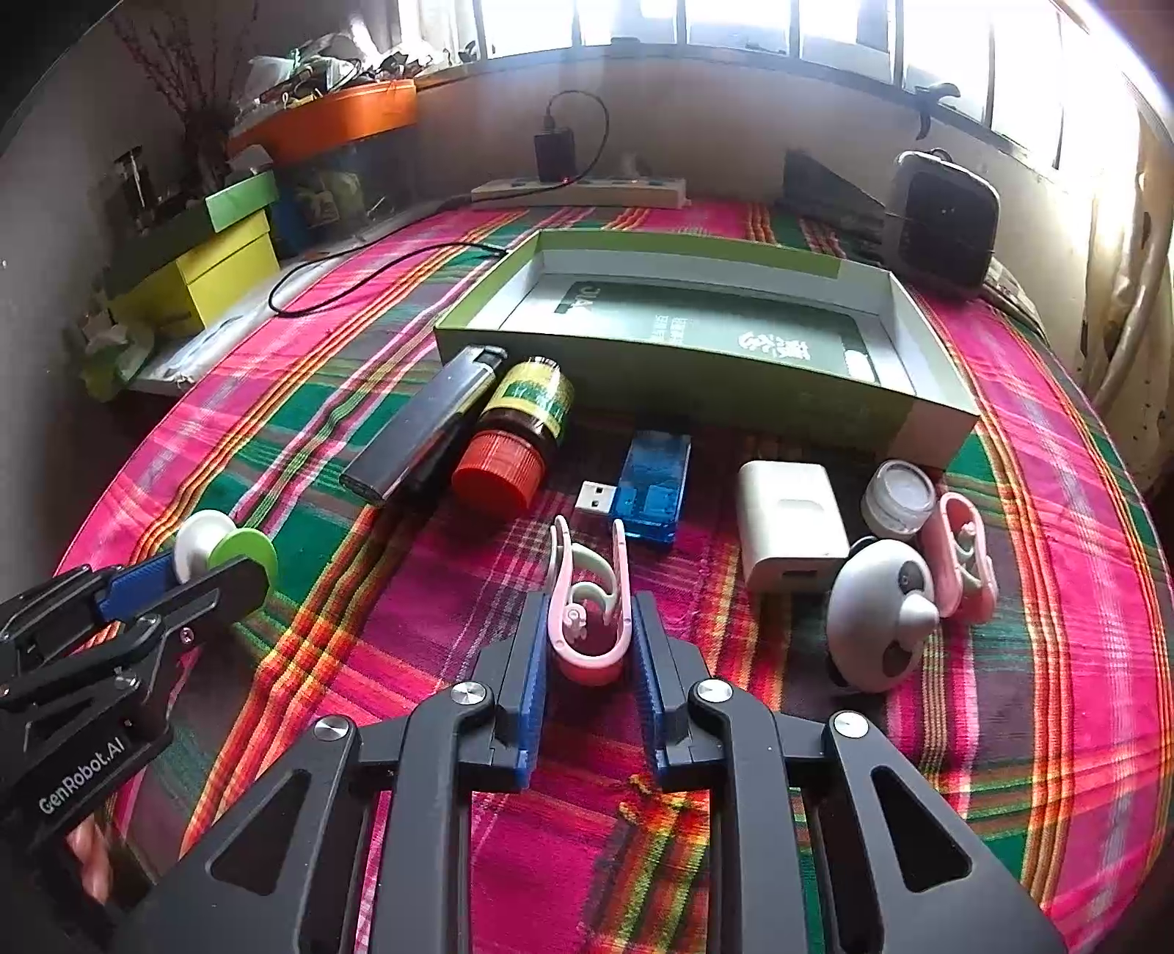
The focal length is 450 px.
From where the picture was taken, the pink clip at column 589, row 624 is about 112 millimetres away.
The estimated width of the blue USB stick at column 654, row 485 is 22 millimetres.
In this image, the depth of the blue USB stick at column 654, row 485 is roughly 146 millimetres.
